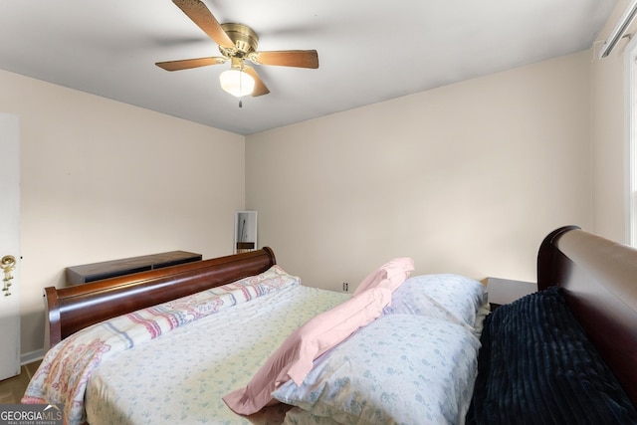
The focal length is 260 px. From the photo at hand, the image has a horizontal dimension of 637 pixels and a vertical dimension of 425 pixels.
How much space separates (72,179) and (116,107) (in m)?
0.89

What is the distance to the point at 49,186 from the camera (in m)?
2.42

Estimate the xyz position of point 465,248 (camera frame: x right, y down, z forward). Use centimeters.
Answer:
(134, 33, 235)

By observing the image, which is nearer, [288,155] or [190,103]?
[190,103]

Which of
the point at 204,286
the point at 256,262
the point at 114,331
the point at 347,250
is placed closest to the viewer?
the point at 114,331

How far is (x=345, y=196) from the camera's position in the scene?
3.11 m

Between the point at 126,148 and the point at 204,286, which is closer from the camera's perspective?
the point at 204,286

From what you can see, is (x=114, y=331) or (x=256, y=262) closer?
(x=114, y=331)

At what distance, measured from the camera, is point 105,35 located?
1.73 metres

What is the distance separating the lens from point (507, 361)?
803 mm

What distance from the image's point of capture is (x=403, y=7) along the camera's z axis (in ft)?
4.91

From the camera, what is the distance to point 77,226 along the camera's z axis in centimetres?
258

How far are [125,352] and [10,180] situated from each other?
2.09 m

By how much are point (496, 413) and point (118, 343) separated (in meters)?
1.58

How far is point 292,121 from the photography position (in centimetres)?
347

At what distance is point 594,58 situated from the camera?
180 centimetres

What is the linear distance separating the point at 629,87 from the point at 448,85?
48.9 inches

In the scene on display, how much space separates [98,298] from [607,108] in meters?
3.32

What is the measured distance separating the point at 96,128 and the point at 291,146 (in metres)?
2.13

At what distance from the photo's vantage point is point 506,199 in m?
2.18

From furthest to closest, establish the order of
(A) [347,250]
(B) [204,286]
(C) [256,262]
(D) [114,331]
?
1. (A) [347,250]
2. (C) [256,262]
3. (B) [204,286]
4. (D) [114,331]

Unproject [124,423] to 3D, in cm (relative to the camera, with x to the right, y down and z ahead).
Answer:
(-71, 78, 95)

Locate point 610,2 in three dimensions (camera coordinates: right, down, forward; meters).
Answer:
(1.65, -1.19, 1.45)
